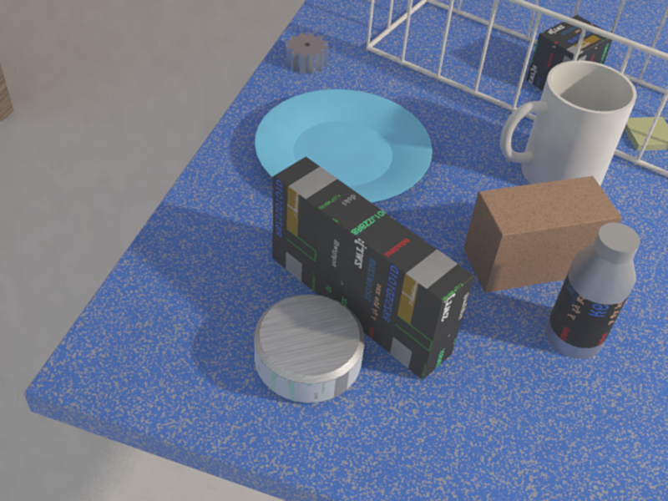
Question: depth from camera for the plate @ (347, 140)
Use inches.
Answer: 32.7

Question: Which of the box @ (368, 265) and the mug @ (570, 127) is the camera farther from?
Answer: mug

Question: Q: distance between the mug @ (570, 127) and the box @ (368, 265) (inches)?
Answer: 10.2

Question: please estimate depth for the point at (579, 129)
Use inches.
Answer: 28.9

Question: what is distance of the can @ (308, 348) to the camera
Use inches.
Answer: 24.1

